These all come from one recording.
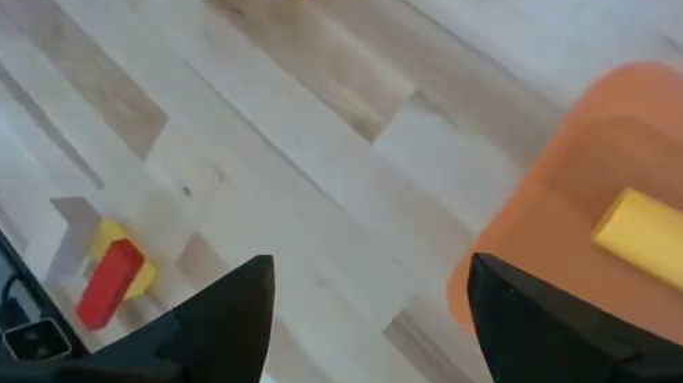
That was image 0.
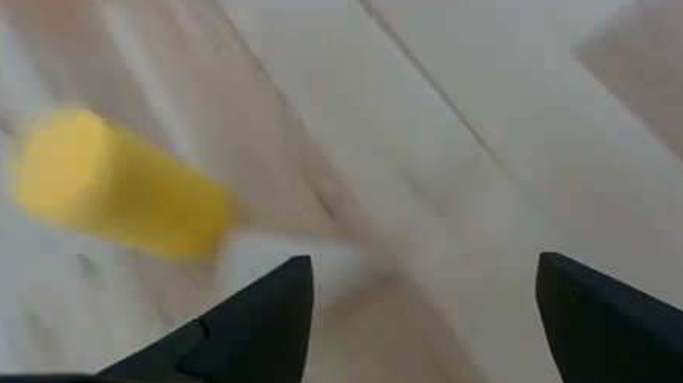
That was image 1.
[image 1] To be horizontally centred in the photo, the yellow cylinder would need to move right.
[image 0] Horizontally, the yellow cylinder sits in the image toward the right.
